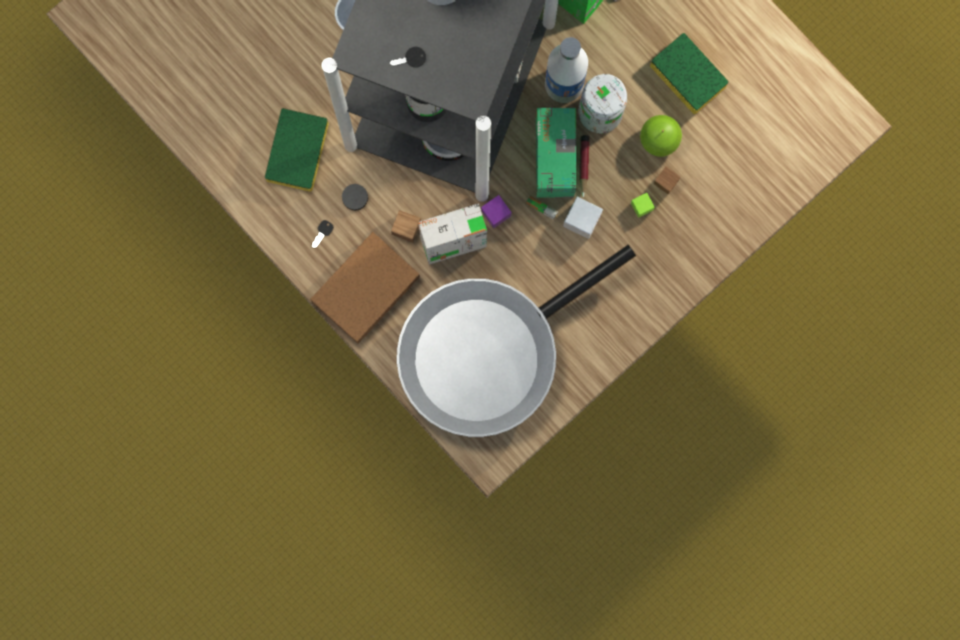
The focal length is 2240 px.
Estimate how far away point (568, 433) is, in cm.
415.8
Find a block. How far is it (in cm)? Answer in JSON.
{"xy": [405, 226], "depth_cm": 342.1}
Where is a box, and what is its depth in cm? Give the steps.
Pixel: (555, 152)
Endpoints: (556, 108), (556, 196)
Size in the image = 196 − 108 = 88 px
Actual size ≈ 13.3 cm
Distance from the camera = focal length × actual size ÷ size in the image = 2240 × 13.3 ÷ 88 = 338.5 cm
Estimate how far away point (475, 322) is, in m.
3.43
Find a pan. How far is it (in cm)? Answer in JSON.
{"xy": [484, 351], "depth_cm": 342.8}
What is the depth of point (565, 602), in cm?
411.9
